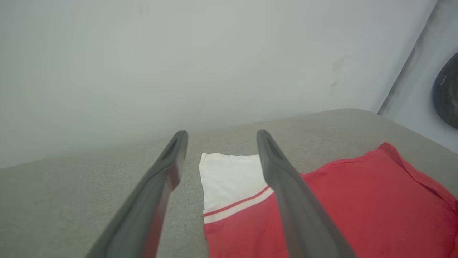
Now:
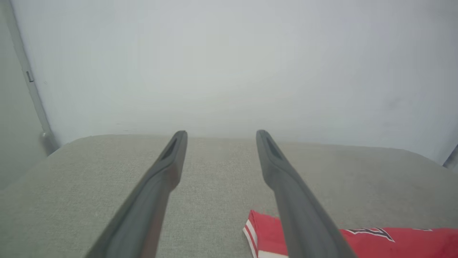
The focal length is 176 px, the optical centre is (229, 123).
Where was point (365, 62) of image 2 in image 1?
[312, 25]
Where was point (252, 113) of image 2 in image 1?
[201, 99]
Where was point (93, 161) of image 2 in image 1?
out of view
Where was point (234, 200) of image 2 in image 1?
[189, 243]
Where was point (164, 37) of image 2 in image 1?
[51, 11]
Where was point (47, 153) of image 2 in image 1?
out of view
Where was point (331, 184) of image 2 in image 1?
[303, 175]
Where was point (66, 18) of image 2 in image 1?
out of view
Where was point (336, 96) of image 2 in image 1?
[288, 66]
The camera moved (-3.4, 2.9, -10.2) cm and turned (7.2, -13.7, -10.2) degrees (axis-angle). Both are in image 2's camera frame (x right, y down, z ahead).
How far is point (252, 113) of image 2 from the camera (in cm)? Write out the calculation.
Same point in image 1: (201, 99)
Lens distortion: small
Without the rotation = (201, 99) rotated by (-7.2, 13.7, 10.2) degrees = (246, 121)
Disparity in y = 121 - 113 = 8 px, too small to triangulate
Depth ~ 68.2 cm
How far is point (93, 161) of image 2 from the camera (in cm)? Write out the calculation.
Same point in image 1: out of view, so can't triangulate
Depth ~ 35.9 cm
